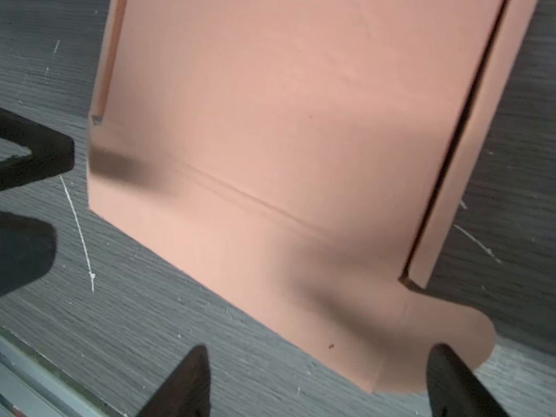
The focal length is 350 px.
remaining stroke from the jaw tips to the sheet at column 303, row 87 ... 5.2 centimeters
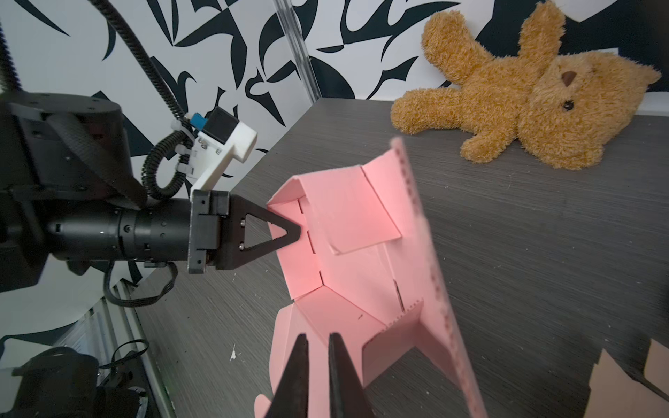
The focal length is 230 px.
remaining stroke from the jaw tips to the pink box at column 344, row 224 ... 3.7 centimeters
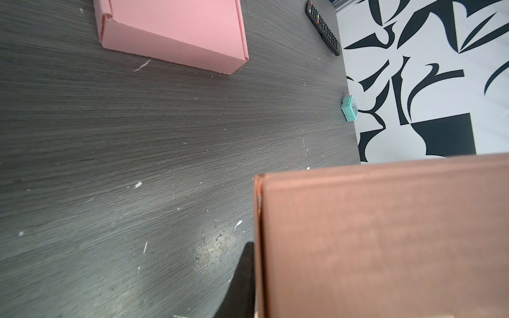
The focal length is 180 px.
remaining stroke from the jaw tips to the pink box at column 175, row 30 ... 14.8 centimeters
